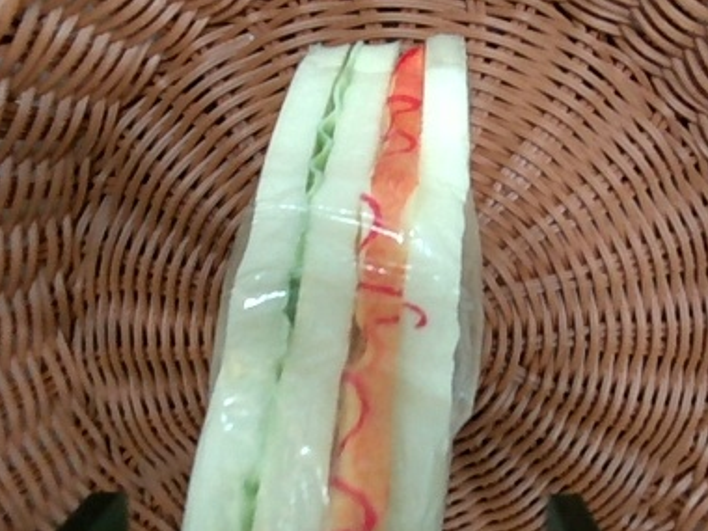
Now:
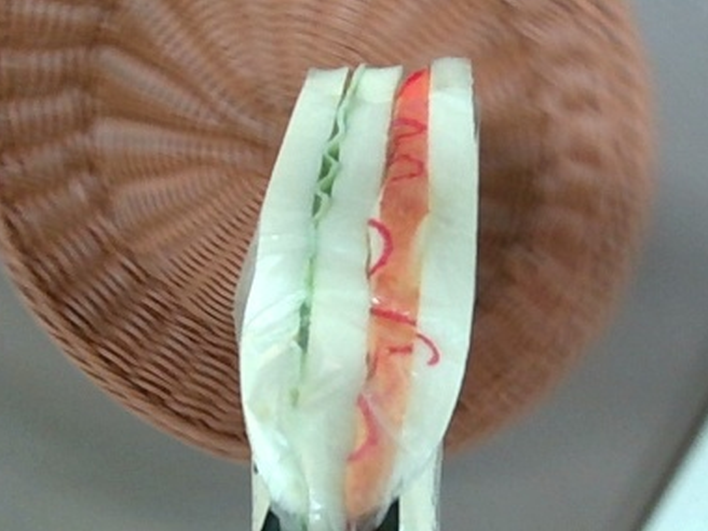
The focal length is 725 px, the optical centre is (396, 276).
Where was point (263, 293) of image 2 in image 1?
moved
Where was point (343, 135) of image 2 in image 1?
moved
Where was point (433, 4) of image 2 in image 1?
[636, 190]
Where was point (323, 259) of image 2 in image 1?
moved
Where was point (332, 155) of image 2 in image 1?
moved
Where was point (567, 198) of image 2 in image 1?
out of view
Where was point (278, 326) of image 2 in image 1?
moved
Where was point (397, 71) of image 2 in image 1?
moved
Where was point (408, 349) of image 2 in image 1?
moved
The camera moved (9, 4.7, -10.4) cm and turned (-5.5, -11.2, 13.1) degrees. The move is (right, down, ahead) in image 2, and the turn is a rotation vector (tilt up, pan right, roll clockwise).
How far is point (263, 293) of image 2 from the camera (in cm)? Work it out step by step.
In image 1: it moved, so can't triangulate
Depth: about 14.5 cm
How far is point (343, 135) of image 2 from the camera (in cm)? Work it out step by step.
In image 1: it moved, so can't triangulate
Depth: about 16.5 cm
